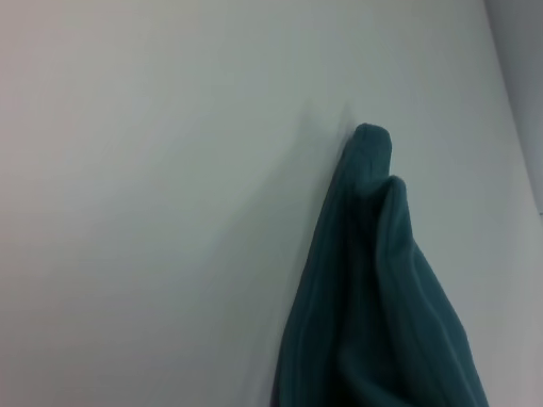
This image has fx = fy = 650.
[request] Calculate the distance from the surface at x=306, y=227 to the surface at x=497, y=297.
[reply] 372 mm
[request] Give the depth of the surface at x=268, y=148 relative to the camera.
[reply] 227 mm
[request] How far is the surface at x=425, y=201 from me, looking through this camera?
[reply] 404 mm
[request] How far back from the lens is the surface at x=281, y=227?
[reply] 223 mm
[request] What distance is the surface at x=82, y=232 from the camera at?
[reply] 138 mm
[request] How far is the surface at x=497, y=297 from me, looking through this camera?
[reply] 558 mm
